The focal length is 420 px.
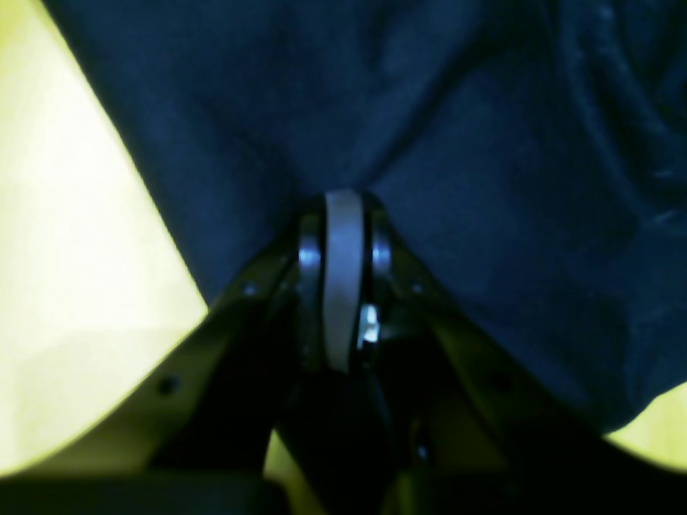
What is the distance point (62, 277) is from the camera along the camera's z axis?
100mm

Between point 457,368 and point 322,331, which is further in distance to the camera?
point 322,331

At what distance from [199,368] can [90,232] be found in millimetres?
59

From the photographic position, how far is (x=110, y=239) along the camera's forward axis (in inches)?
4.11

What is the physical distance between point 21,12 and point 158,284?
74mm

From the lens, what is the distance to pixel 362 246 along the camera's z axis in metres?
0.10

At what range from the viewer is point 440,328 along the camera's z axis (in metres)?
0.08

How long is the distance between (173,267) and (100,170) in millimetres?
30

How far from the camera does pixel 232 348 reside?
0.238 ft

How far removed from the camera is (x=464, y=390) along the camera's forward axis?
0.06 meters

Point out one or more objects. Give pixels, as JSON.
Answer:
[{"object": "dark fabric", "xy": [487, 169]}]

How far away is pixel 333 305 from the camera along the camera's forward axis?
0.322 ft

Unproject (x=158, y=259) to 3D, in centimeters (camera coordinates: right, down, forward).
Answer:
(-4.8, 0.0, 10.8)

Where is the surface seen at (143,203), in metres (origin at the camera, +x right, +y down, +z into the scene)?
(-0.052, -0.014, 0.107)

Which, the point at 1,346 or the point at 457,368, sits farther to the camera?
the point at 1,346

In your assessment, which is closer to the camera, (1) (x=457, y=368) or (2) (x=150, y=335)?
(1) (x=457, y=368)

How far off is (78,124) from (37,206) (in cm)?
2.3

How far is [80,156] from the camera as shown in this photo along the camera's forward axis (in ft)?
0.34
